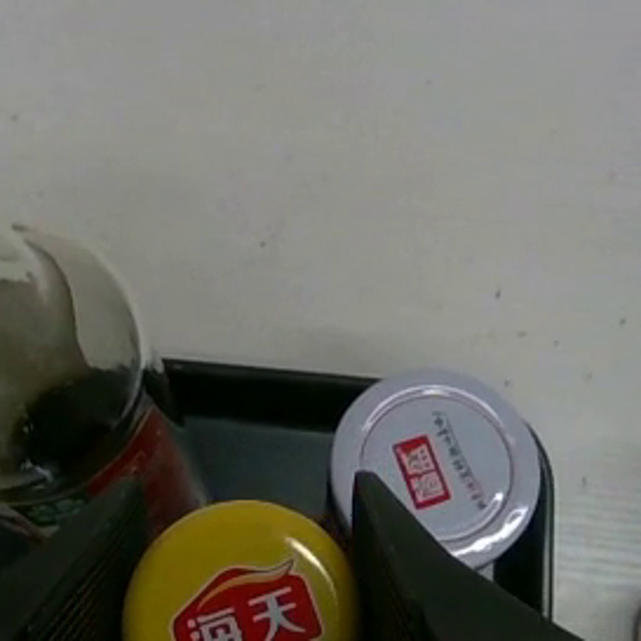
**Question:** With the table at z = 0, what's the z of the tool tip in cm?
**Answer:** 21.3 cm

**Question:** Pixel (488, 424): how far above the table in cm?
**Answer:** 9.6 cm

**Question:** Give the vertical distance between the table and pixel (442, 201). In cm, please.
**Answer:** 0.0 cm

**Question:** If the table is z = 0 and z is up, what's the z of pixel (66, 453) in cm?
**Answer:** 16.7 cm

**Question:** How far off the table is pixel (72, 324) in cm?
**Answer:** 18.6 cm

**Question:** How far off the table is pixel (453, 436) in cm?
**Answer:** 9.5 cm

